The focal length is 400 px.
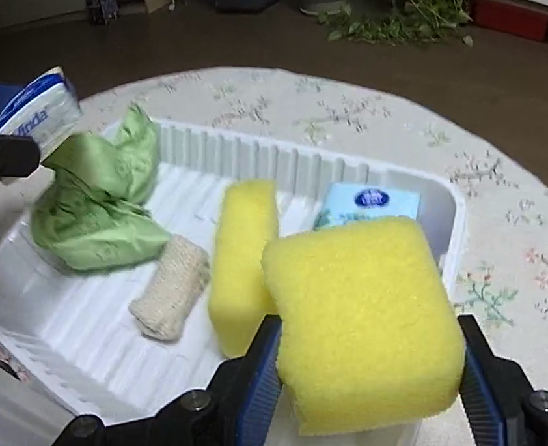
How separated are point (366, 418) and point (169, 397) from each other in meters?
0.124

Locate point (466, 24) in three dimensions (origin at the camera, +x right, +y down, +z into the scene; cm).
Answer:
(80.2, -89.1, 145.5)

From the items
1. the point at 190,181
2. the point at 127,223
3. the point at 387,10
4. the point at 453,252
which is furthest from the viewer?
the point at 387,10

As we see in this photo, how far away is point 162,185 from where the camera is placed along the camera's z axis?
29.1cm

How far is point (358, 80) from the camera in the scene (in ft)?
4.012

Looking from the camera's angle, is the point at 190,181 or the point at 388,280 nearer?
the point at 388,280

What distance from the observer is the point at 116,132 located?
12.03 inches

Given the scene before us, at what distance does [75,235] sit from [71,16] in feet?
9.944

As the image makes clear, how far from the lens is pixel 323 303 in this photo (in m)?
0.109

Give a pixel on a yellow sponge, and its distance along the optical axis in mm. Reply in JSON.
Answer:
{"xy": [364, 326], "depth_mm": 101}

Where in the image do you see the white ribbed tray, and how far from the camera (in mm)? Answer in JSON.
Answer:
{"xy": [61, 332], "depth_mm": 218}

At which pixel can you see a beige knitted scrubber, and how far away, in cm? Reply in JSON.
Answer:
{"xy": [172, 290], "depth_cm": 21.2}

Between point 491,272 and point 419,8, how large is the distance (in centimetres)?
147.6

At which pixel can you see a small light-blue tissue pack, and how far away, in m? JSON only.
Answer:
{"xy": [373, 205], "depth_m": 0.210}

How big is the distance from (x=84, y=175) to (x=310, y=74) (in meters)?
1.185

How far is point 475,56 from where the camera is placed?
1.267 m

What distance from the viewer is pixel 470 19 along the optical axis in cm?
131.8

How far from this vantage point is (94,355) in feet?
0.676

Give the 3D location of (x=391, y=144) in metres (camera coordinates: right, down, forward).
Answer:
(0.086, -0.059, 0.284)

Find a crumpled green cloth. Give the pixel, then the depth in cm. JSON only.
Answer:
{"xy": [103, 195], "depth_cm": 23.0}

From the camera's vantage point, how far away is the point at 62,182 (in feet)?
0.752

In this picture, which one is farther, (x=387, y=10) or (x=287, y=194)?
(x=387, y=10)
